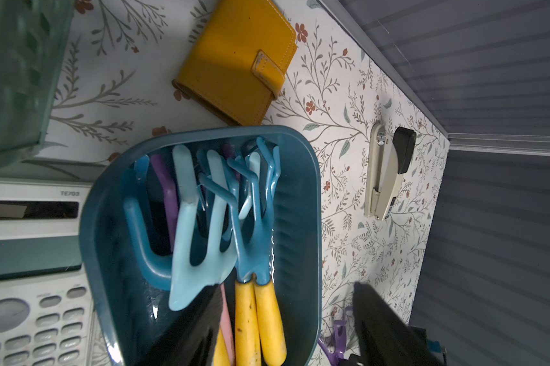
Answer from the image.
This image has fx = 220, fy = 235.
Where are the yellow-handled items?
They are inside the blue bin, along with some blue and purple pieces.

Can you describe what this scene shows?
A surface with a floral pattern holds a blue bin full of colourful items, with a yellow wallet-like item and a stapler-like object nearby. A green container and a pale object with rows of holes are at the left, and grey ridged panels are at the right. Two dark gripper fingers reach in from the bottom.

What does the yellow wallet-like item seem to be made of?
Leather or imitation leather

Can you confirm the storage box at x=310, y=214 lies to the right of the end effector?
yes

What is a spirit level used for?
Checking whether a surface is level or upright

